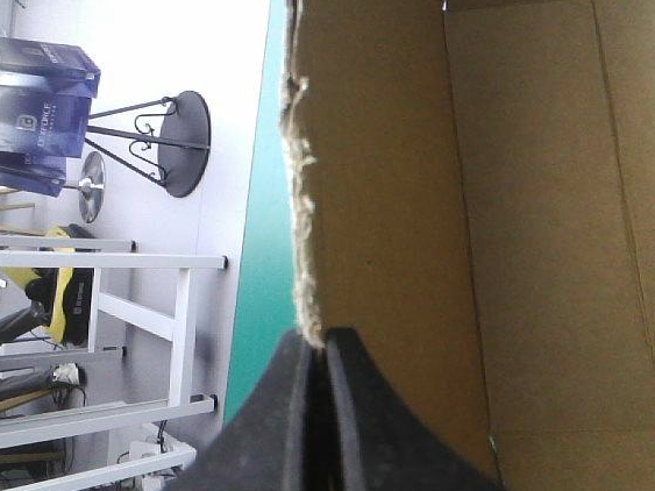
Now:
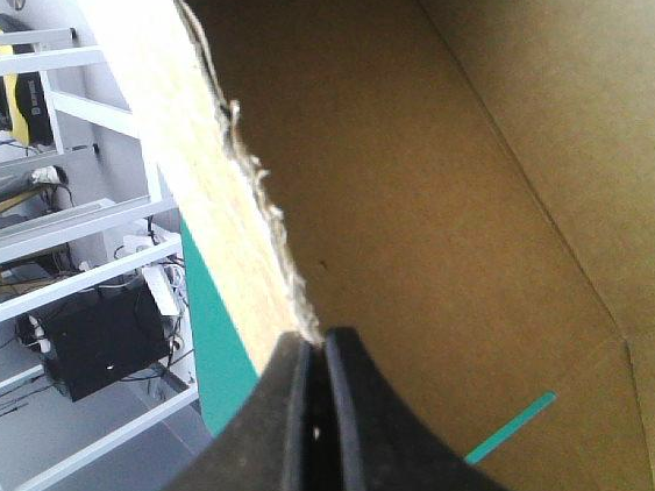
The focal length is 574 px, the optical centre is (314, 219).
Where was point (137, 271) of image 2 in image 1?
[136, 482]
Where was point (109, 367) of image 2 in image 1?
out of view
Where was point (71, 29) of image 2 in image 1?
[132, 242]
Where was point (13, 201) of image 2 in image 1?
[27, 397]
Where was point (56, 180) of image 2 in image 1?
[75, 381]
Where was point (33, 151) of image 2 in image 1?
[62, 349]
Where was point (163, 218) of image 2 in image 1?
[175, 426]
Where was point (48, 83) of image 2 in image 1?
[98, 281]
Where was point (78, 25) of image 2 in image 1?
[140, 237]
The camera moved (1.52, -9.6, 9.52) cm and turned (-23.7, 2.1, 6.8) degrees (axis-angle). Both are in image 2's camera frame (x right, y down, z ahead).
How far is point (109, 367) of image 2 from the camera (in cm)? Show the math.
Match in image 1: out of view, so can't triangulate
Depth by eye ≈ 216.6 cm
